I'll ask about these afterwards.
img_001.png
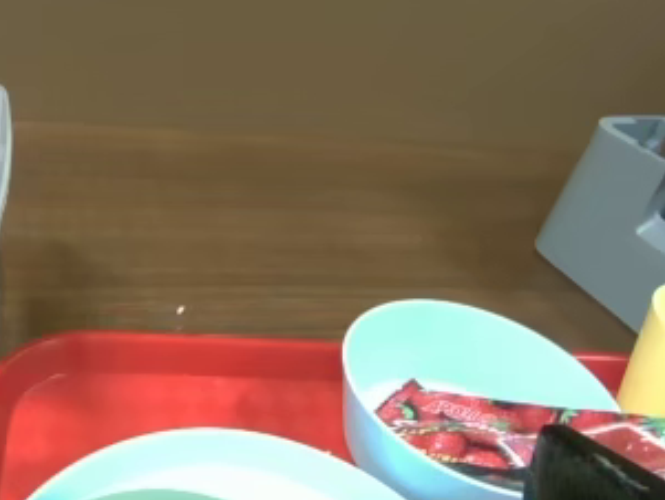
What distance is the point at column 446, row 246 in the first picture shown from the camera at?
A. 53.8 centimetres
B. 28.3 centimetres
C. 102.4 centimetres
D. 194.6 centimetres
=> A.
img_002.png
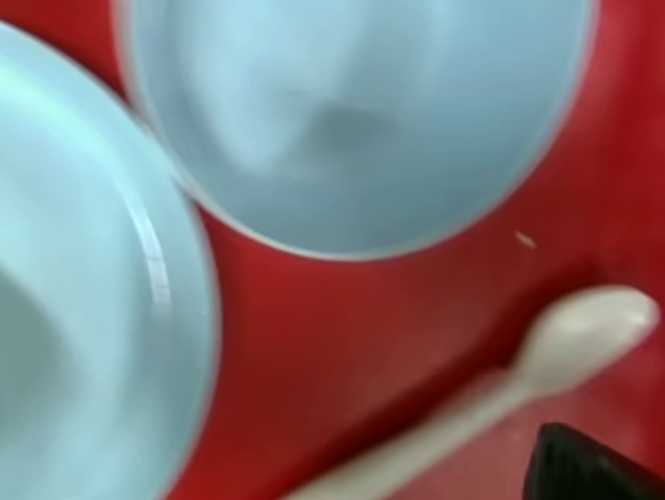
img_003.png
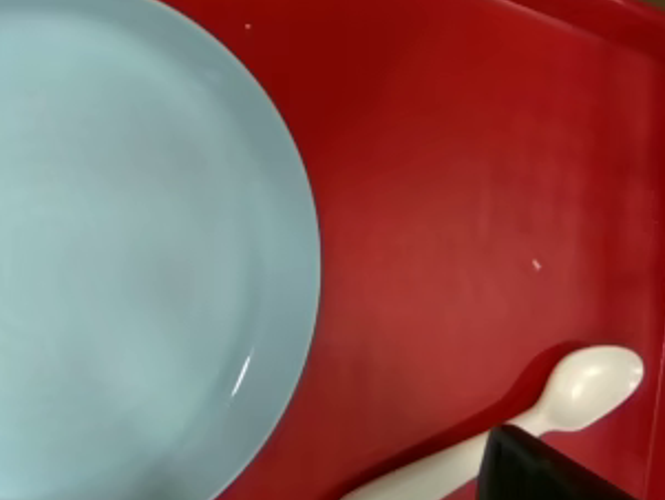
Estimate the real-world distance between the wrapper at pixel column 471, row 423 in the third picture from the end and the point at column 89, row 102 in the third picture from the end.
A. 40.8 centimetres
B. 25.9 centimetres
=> A.
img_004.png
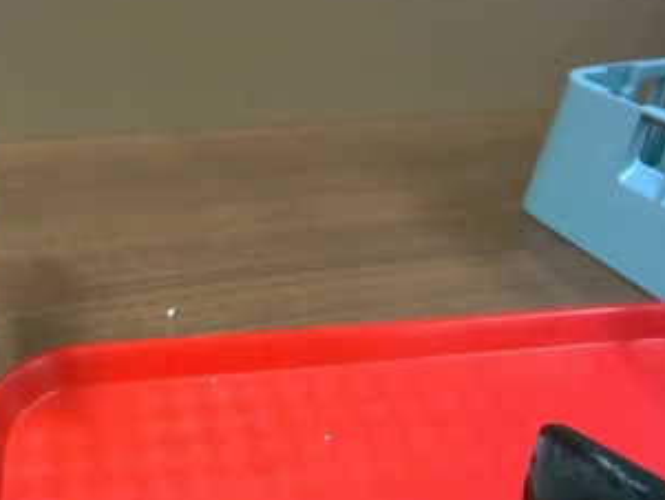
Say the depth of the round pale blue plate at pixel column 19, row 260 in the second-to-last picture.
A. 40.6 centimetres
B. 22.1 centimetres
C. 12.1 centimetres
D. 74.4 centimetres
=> B.
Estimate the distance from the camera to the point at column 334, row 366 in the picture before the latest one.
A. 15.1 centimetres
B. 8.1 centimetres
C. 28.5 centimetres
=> C.
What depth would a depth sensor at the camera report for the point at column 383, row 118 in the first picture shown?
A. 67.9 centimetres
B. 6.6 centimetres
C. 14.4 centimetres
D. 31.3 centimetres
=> A.
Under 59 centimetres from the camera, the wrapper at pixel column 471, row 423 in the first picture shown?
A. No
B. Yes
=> B.
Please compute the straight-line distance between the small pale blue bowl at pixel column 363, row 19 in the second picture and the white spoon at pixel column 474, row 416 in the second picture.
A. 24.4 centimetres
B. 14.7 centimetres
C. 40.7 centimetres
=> B.
